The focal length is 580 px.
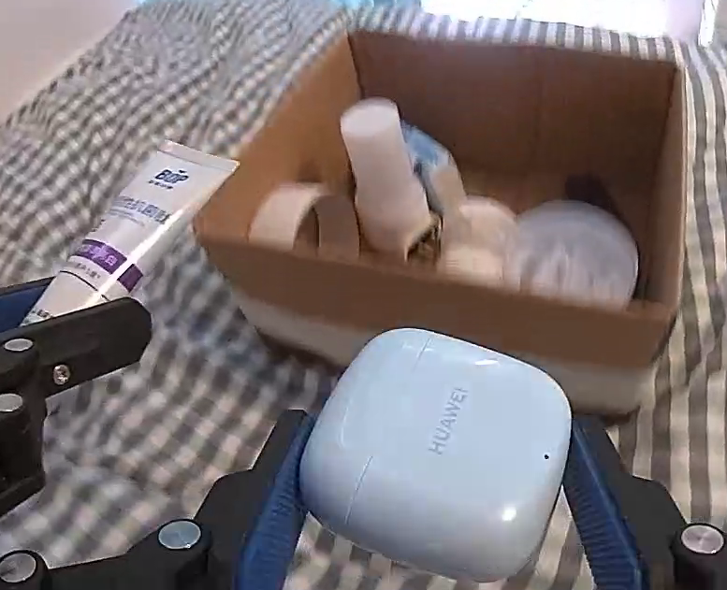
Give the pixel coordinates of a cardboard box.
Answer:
(667, 173)

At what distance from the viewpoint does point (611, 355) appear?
222 millimetres

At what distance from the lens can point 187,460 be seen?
11.69 inches

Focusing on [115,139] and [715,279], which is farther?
[115,139]

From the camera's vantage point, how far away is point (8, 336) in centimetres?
12.0

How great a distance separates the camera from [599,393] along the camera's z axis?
0.820 ft

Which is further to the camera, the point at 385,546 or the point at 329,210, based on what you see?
the point at 329,210

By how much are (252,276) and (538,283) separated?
0.133 m

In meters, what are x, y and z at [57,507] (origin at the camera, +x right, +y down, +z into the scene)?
(-0.153, 0.103, 0.241)

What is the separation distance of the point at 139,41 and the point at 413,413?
72.6 centimetres

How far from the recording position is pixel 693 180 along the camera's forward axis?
0.350m

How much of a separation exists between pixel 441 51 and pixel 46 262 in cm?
33.3

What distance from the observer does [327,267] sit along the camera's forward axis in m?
0.245

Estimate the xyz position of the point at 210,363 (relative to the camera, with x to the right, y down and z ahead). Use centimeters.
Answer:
(-9.0, 4.0, 32.8)

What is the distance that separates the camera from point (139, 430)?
303 mm

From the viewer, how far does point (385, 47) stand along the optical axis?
1.172ft

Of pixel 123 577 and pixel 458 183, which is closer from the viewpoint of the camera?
pixel 123 577

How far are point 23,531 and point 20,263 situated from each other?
0.780 feet

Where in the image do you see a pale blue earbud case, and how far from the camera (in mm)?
(438, 463), 98 mm
